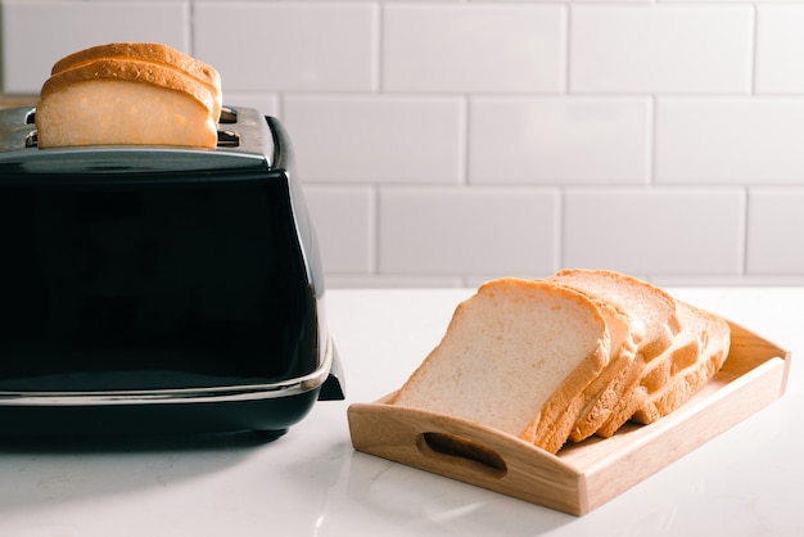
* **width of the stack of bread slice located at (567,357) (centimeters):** 10.3
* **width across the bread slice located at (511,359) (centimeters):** 11.0
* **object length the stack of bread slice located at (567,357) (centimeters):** 20.8
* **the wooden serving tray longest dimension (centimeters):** 24.5
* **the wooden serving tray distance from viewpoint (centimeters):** 92.1
